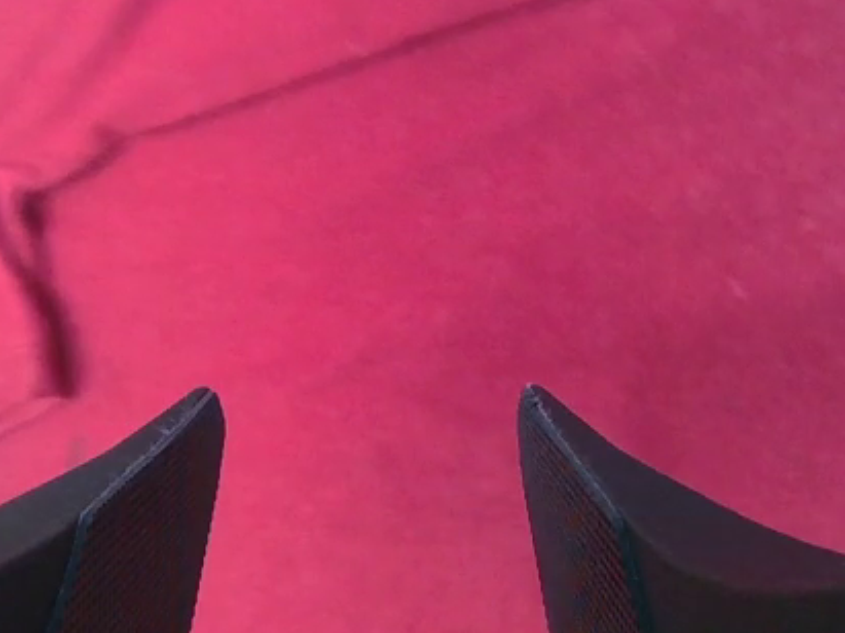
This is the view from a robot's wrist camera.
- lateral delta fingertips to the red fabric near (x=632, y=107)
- 75 millimetres right
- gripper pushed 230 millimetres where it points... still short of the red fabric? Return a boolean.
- false
